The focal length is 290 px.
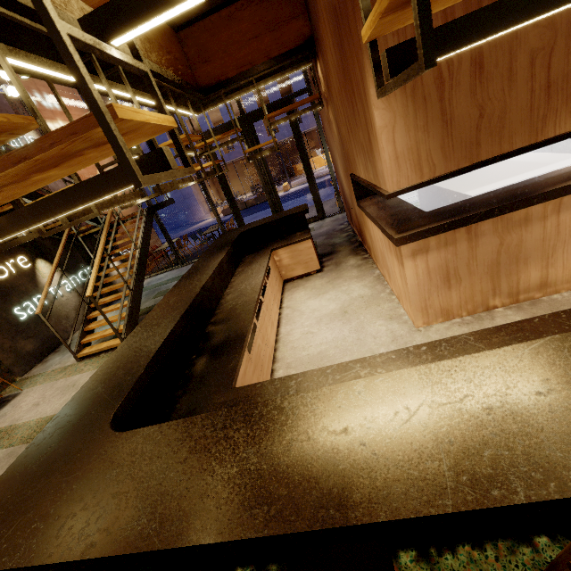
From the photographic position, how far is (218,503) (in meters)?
1.15

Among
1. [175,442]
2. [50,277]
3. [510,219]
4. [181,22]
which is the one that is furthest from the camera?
[50,277]

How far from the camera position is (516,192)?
2.85 m

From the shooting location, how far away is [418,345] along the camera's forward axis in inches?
81.0

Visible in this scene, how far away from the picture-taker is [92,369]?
5.47 metres

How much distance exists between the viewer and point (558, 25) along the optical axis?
216cm

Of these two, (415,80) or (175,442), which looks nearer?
(175,442)

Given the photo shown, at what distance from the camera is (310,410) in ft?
4.55

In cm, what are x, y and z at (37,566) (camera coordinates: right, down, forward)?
(-103, 116, 118)

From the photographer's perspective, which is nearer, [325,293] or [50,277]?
[325,293]

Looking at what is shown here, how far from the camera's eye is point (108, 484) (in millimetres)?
1417

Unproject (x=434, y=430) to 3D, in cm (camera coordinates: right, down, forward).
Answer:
(58, 56, 111)

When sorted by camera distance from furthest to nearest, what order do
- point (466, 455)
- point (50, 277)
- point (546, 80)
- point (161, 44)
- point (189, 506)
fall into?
point (50, 277) > point (161, 44) > point (546, 80) > point (189, 506) > point (466, 455)

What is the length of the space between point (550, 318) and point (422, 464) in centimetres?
157

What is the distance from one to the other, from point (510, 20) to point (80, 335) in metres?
7.63

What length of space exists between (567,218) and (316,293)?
327 cm

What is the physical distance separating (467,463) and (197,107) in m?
6.41

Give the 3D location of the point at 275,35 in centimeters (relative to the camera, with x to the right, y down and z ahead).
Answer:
(-16, -401, 457)

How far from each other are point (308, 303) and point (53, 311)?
7.01 meters

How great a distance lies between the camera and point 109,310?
6328 mm

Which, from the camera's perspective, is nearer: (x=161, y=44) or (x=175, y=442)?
(x=175, y=442)

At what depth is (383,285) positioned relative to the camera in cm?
450

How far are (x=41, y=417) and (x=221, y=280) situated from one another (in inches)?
144
